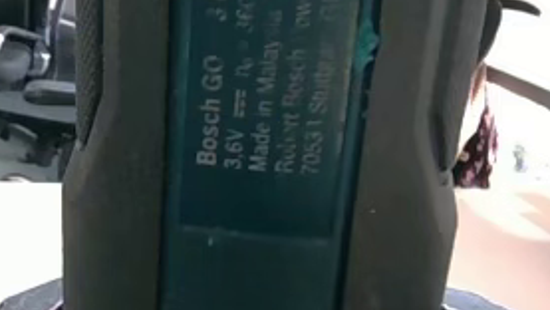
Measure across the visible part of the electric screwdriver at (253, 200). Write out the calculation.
Actual span: about 3.4 cm
Opposite edges: (64, 194), (453, 207)
Apparent span = sqrt((453 - 64)^2 + (207 - 194)^2) = 389 px
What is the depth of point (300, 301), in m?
0.064
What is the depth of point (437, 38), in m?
0.060
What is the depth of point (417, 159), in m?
0.063
